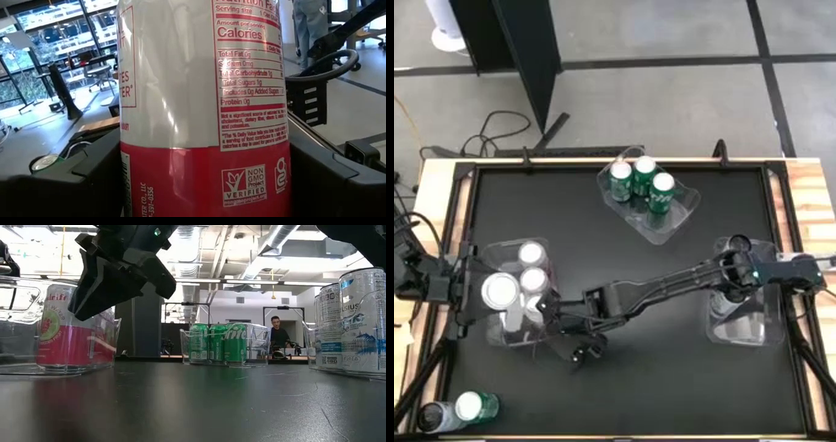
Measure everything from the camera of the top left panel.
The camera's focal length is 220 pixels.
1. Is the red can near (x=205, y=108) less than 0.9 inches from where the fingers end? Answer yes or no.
No
